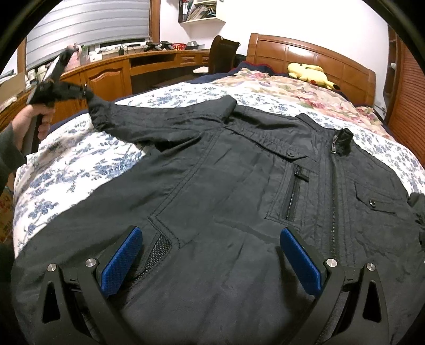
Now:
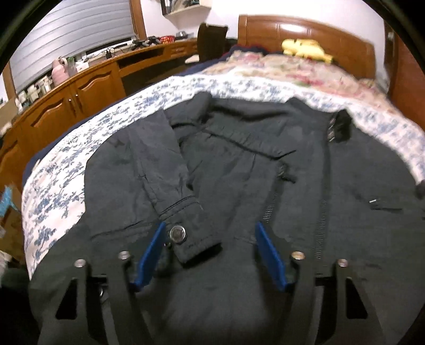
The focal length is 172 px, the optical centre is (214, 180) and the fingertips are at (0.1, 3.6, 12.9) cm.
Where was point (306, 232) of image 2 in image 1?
[319, 222]
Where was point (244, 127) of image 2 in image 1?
[261, 132]
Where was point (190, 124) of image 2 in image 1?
[215, 121]
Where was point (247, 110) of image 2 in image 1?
[263, 118]
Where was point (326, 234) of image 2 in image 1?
[337, 226]
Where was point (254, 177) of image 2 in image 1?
[273, 172]
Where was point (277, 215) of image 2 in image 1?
[294, 205]
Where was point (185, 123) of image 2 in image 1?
[210, 118]
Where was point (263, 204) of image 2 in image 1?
[281, 194]
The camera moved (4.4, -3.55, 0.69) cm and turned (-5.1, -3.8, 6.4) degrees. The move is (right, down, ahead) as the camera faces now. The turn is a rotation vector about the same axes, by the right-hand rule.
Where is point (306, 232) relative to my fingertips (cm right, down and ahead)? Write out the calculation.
Match in image 1: (319, 222)
Lens distortion: large, but it mostly cancels out here
Corrected for the turn = (319, 222) rotated by (5.1, 3.8, -6.4) degrees = (337, 195)
Shift in y = 195 − 232 = -37 px
Pixels from centre = 195 − 180 = 15 px
Depth = (focal length × move down − pixels from centre × move ahead) ÷ shift = (172 × (-3.55) − 15 × 0.69) ÷ (-37) = (-610.6 − 10.35) ÷ (-37) = -620.95 ÷ (-37) = 16.8 cm
Right of the camera ≈ 10.5 cm
Down from the camera ≈ 6.0 cm
Offset = (right, down, depth) − fingertips = (10.5, 6.0, 16.8) − (0.1, 3.6, 12.9) = (10.4, 2.4, 3.9) cm
Would closing now pinch that exact spot? no
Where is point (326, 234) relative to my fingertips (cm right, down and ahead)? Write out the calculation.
Match in image 1: (337, 226)
Lens distortion: too large to triangulate
Depth ≈ 15.1 cm
Right of the camera ≈ 12.3 cm
Down from the camera ≈ 5.9 cm
Offset = (right, down, depth) − fingertips = (12.3, 5.9, 15.1) − (0.1, 3.6, 12.9) = (12.2, 2.3, 2.2) cm
Would closing now pinch that exact spot? no
